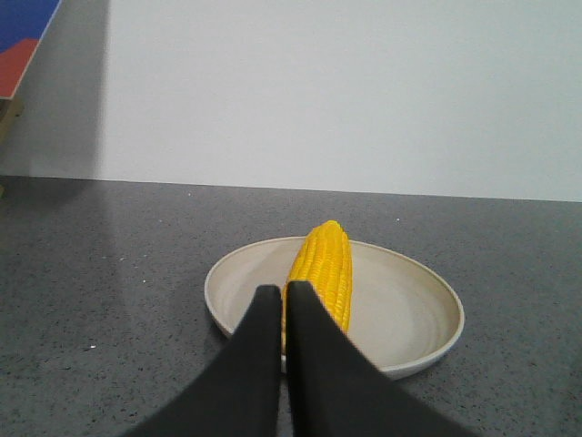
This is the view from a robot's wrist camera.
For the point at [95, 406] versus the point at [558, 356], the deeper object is the point at [558, 356].
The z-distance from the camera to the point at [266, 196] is 65.8 centimetres.
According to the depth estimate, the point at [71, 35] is 62.9 centimetres from the camera.
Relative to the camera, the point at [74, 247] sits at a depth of 46.1 centimetres.
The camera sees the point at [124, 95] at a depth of 65.4 centimetres.
